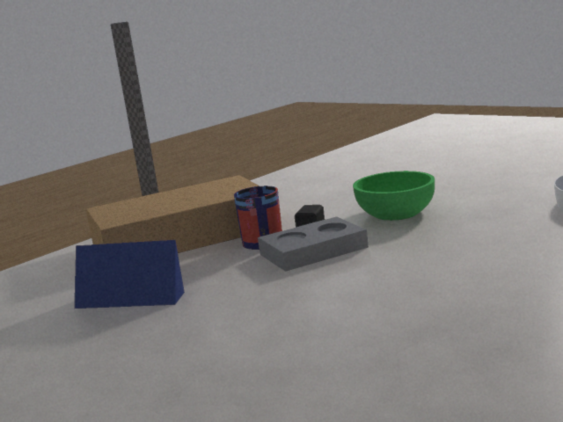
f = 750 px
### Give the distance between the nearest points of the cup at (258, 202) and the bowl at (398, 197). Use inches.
3.5

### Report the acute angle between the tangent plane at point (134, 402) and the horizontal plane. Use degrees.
0

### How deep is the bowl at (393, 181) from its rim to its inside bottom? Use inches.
1.2

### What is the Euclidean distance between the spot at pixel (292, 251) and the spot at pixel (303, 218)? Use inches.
4.2

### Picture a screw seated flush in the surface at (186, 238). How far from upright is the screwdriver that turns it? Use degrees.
90

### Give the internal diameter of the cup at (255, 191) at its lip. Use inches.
1.7

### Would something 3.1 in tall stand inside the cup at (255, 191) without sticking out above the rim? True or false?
false

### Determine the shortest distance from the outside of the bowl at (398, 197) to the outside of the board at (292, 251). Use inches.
1.5

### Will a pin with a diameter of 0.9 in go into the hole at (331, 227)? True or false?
true

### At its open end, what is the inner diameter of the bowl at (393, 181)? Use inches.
3.3

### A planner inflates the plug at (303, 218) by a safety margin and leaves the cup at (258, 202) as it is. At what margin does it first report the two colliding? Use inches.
0.8

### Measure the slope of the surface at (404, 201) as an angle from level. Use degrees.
80

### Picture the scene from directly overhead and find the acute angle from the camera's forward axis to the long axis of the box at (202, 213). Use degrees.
69

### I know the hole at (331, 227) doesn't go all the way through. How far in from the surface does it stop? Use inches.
0.2

